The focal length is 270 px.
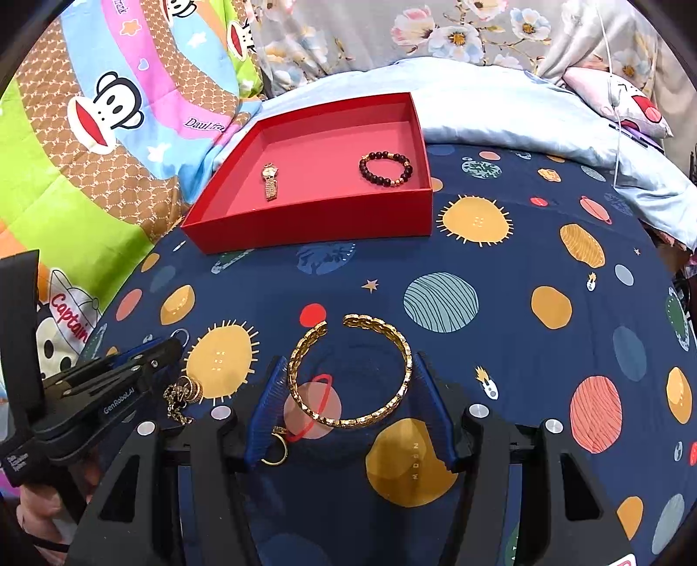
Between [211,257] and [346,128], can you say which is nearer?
[211,257]

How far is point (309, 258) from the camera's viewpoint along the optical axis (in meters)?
0.221

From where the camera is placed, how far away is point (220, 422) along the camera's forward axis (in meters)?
0.068

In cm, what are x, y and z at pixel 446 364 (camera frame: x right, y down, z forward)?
(5.4, 4.0, 14.3)

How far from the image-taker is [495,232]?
20.0 cm

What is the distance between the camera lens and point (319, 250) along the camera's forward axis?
22.4 centimetres

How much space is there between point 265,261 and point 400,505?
0.213 m

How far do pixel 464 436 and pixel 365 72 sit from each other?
1.229 metres

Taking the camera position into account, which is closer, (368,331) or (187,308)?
(368,331)

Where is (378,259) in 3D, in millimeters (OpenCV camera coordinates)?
(21, -26, 205)

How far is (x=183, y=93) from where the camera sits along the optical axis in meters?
0.457

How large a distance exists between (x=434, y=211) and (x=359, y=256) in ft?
0.278

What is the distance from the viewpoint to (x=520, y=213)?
21.0cm

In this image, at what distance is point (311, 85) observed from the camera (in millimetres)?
777

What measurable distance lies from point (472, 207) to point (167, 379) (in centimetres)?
30.5

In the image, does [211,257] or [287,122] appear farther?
[287,122]

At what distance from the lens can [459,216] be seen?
0.221m

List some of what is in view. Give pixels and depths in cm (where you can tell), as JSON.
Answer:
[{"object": "white cable", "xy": [616, 109]}, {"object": "gold chain", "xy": [181, 399]}, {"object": "dark bead bracelet", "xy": [386, 169]}, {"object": "red tray", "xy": [314, 227], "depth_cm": 21.5}, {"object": "gold watch", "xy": [270, 183], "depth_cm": 30.4}, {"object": "gold open bangle", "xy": [351, 370]}]
